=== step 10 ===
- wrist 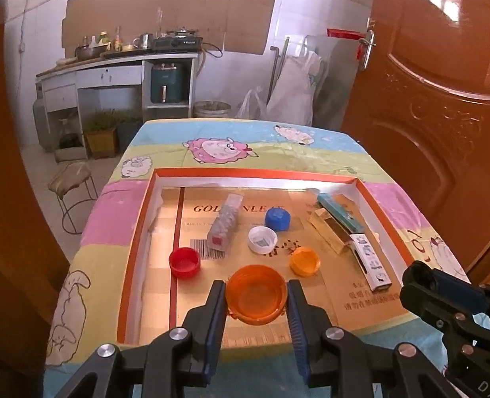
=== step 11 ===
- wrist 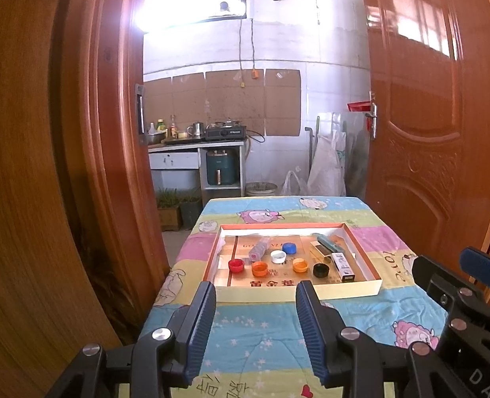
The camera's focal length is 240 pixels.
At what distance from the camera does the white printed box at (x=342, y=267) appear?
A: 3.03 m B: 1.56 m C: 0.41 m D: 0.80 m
C
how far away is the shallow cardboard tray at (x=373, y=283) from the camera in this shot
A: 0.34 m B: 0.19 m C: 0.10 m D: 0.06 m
A
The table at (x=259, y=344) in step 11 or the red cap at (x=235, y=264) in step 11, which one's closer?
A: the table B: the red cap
A
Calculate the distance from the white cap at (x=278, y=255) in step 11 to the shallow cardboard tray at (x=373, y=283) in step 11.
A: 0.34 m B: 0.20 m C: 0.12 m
B
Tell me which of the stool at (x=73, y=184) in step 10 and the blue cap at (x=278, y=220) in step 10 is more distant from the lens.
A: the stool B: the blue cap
A
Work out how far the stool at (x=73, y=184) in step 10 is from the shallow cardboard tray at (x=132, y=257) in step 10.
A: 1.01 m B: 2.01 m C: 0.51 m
A
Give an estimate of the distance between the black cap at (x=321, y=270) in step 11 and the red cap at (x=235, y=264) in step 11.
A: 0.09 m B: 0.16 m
B
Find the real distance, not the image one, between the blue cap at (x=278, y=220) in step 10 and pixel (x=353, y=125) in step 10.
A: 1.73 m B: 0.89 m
B
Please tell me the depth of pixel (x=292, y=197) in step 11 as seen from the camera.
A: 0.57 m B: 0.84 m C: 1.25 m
B
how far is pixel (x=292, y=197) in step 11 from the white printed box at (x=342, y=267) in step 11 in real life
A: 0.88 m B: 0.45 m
B
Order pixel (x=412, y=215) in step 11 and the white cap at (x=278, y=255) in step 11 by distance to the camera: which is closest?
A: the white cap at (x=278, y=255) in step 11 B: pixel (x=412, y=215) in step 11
A
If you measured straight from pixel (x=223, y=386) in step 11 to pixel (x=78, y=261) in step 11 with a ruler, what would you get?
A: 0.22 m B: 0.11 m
A
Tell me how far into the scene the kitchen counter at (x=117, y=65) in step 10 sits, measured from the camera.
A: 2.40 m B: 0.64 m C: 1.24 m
C
